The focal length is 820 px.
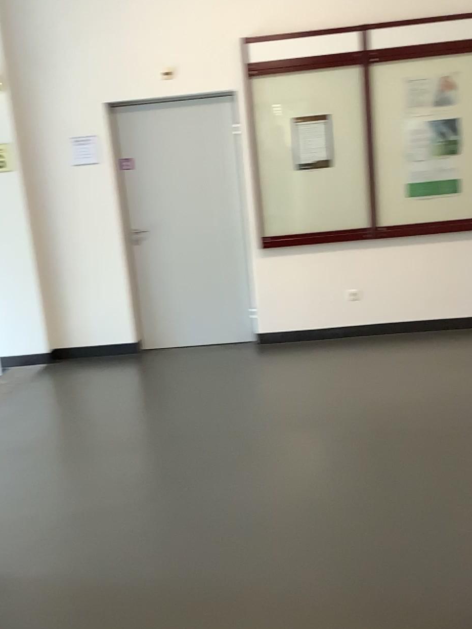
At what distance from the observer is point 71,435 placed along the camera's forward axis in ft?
15.7

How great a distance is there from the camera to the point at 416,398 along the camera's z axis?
16.3 feet

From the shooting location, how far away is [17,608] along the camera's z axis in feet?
9.80

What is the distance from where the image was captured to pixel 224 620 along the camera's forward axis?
281cm

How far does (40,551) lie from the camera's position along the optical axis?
3.42m

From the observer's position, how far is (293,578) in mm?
3044

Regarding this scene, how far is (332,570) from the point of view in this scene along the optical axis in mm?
3072

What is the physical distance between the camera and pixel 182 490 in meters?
3.93

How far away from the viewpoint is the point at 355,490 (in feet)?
12.3
